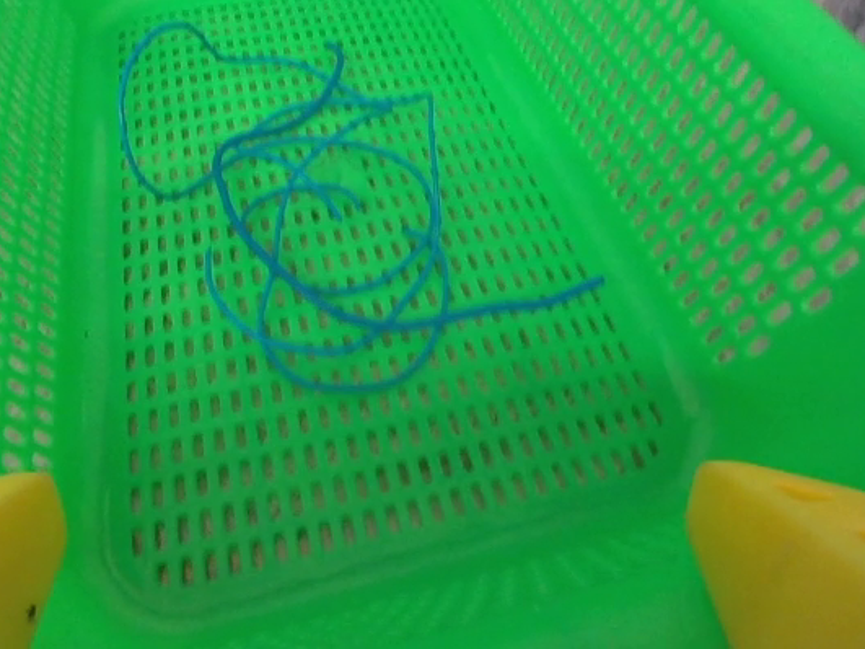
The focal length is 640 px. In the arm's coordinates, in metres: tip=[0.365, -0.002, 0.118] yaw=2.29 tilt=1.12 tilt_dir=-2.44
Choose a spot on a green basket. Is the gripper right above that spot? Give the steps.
Green basket: at (657, 123)
Where the gripper would land: (365, 617)
Error right in the image ≈ 0.104 m
Error up in the image ≈ 0.144 m
Image right, in the arm's axes = (cos(yaw), sin(yaw)) = (cos(2.29), sin(2.29)) = (-0.659, 0.752)
Image up, in the arm's axes = (-sin(yaw), cos(yaw)) = (-0.752, -0.659)
Move = error right × image right + error up × image up = 0.104 × (-0.659, 0.752) + 0.144 × (-0.752, -0.659) = (-0.177, -0.017) m
Target = tip + move = (0.365, -0.002) + (-0.177, -0.017) = (0.188, -0.019) m
Distance to move = √((-0.177)² + (-0.017)²) = 0.178 m
Lined up (within 0.02 m)? 0.178 ≥ 0.02, so no
